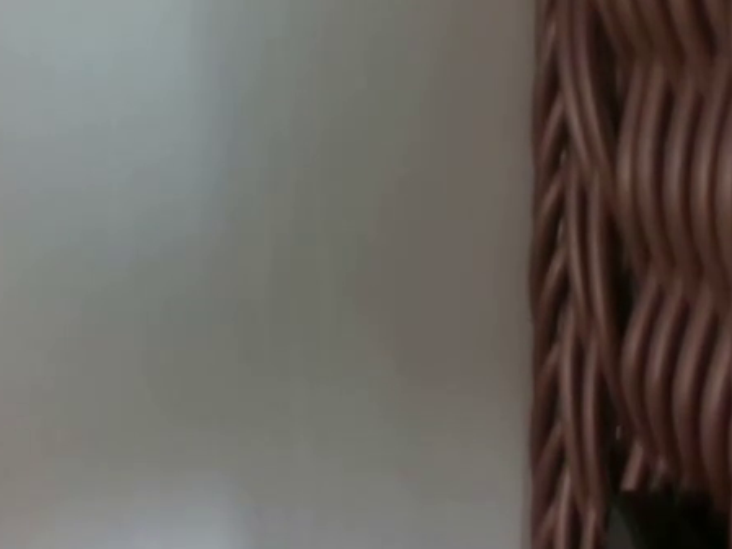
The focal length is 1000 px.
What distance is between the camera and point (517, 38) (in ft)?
0.485

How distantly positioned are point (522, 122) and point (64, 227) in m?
0.069

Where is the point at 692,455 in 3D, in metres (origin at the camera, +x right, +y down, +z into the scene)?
(0.039, 0.022, 0.122)

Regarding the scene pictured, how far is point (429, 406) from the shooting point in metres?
0.150

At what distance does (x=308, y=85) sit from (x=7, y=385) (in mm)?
54

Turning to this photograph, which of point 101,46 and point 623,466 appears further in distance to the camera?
point 623,466

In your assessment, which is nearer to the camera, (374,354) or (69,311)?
(69,311)

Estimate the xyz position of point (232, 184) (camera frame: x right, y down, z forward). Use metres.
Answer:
(-0.017, -0.012, 0.129)

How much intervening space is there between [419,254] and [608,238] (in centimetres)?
2.7

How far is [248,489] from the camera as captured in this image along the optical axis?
137mm

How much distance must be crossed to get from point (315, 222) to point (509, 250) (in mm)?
33

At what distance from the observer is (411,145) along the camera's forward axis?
0.467ft

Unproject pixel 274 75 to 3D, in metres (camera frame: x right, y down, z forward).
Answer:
(-0.012, -0.026, 0.130)

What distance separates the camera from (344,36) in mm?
134

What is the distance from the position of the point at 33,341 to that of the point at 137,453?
0.020 meters

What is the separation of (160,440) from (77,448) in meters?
0.011

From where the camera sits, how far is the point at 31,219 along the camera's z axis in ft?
0.382

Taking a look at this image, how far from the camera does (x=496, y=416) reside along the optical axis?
0.156m

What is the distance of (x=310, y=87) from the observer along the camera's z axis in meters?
0.133

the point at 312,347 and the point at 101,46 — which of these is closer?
the point at 101,46

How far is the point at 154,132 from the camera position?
0.123m
